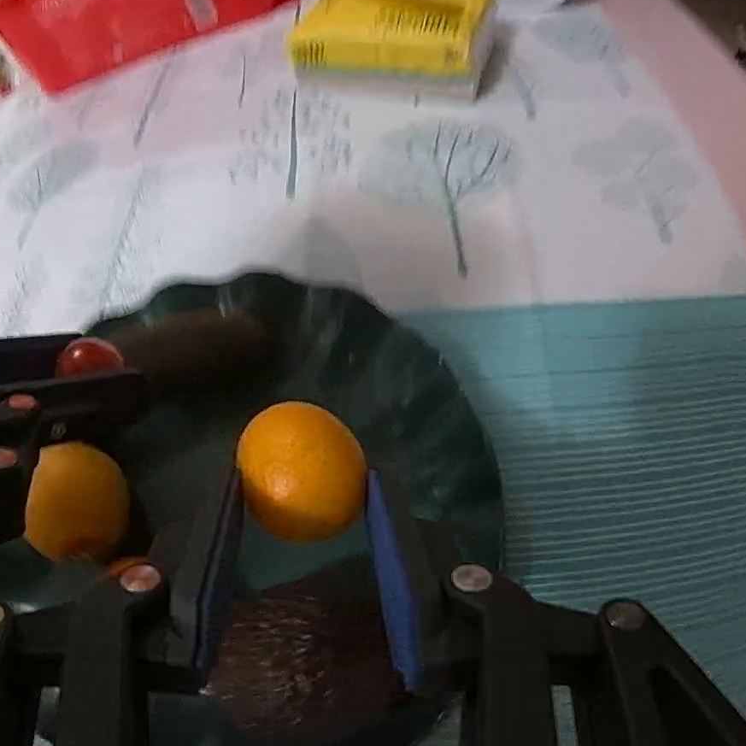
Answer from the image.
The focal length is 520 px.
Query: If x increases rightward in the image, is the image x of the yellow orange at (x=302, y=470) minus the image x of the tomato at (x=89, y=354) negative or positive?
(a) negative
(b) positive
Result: b
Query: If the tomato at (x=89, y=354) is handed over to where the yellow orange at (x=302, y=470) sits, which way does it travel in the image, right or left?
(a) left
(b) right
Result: b
